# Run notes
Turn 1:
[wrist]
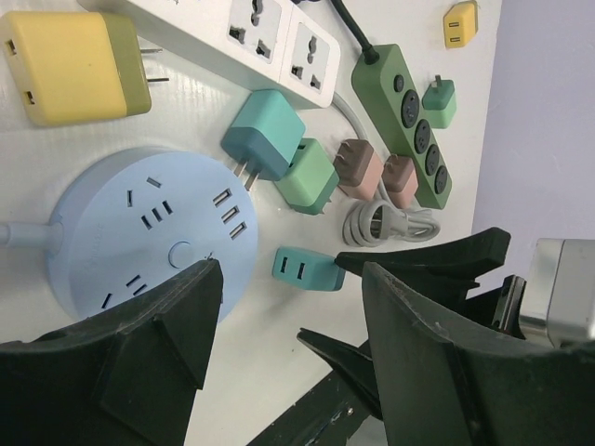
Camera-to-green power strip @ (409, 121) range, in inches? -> About 13.9in
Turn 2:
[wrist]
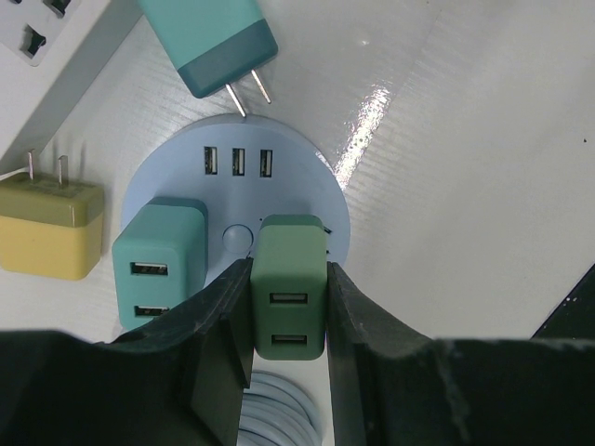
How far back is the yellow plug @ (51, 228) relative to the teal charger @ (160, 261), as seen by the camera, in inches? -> About 1.6in
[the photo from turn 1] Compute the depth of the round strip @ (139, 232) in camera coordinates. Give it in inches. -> About 6.7in
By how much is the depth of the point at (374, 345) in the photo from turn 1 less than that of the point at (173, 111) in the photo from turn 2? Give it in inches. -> 2.2in
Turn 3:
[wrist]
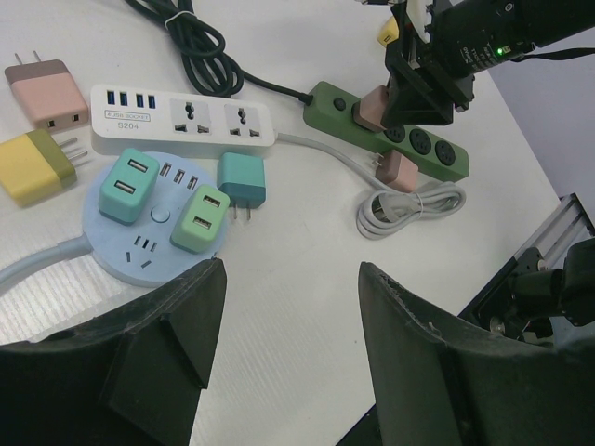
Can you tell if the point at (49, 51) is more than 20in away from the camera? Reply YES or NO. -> NO
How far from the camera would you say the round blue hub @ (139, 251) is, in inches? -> About 10.6in
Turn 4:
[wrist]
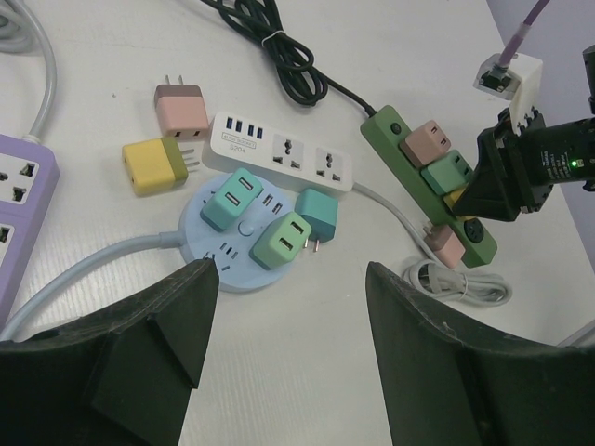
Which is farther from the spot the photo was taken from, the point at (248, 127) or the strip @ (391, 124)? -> The strip @ (391, 124)
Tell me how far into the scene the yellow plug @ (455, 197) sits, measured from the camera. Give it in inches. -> About 17.2in
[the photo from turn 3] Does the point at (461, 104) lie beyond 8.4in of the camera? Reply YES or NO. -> YES
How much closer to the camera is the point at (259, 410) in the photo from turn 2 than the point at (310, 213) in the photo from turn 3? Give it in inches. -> 6.5in
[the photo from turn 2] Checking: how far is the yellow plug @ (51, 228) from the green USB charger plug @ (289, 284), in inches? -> About 4.8in
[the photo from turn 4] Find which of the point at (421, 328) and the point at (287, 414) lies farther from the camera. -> The point at (287, 414)
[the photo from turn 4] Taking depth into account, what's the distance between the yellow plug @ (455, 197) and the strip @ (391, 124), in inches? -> About 4.7in
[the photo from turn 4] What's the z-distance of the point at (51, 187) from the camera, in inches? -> About 10.9in
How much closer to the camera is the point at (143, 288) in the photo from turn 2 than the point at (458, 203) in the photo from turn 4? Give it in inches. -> 11.8in
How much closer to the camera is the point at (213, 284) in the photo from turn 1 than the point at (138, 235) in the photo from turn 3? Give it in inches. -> 5.4in
